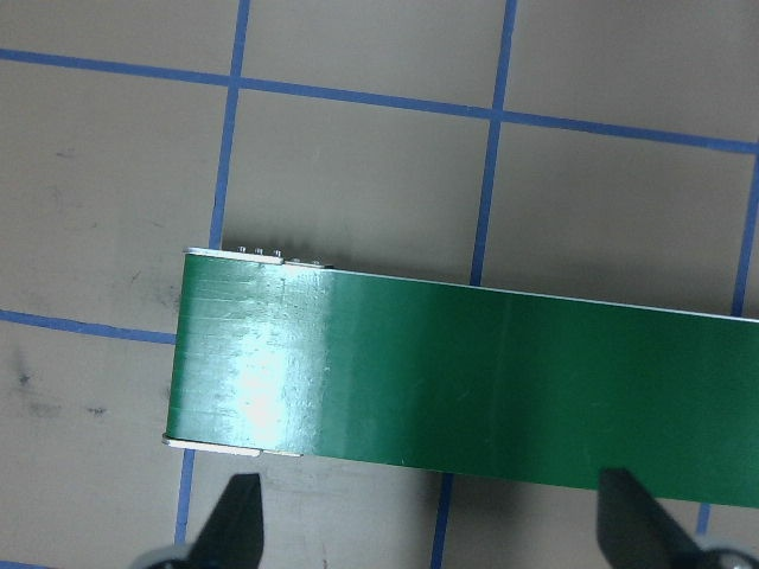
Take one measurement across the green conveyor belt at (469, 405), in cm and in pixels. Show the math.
Physical size: about 14.6 cm
Edges: (461, 472), (483, 289)
Size in the image = sqrt((483 - 461)^2 + (472 - 289)^2) = 184 px
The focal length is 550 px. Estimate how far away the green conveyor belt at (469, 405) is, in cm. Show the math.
Depth = focal length * physical size / size in the image = 550 * 14.6 / 184 = 43.6 cm
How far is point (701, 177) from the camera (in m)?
0.504
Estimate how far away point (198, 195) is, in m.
0.508
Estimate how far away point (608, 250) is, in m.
0.506
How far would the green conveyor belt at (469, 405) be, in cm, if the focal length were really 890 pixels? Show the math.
Depth = focal length * physical size / size in the image = 890 * 14.6 / 184 = 70.6 cm
